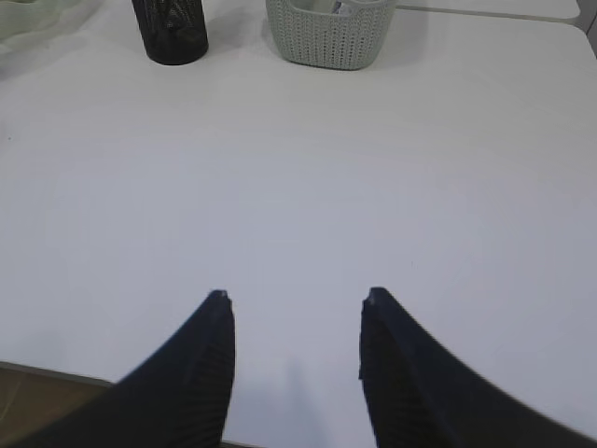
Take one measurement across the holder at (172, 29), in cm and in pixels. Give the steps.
Real span ~ 7.8 cm
Edge pixels: (141, 35), (204, 24)
Span in the image = sqrt((204 - 141)**2 + (35 - 24)**2) = 64 px
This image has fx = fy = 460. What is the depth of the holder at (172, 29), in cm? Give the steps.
Distance from the camera = focal length * real span / span in the image = 460 * 7.8 / 64 = 56.1 cm
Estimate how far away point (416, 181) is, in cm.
44.9
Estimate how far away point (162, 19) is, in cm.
54.1
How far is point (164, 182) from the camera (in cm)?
44.7
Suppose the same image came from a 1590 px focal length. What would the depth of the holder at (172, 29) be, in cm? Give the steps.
Distance from the camera = focal length * real span / span in the image = 1590 * 7.8 / 64 = 193.8 cm
